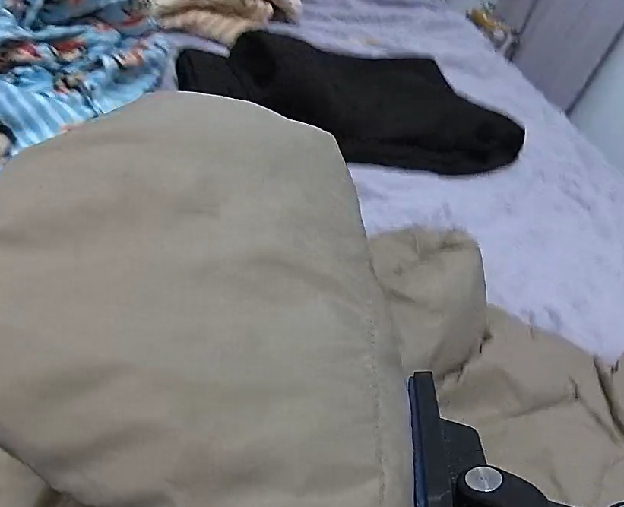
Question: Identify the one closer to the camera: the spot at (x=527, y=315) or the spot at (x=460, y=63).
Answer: the spot at (x=527, y=315)

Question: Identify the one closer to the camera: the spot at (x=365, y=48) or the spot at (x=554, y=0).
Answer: the spot at (x=365, y=48)

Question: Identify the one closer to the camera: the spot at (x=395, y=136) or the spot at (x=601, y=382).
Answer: the spot at (x=601, y=382)

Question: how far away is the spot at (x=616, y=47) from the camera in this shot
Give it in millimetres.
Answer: approx. 1308 millimeters

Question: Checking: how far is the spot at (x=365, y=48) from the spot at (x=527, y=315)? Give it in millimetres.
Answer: approx. 636 millimeters

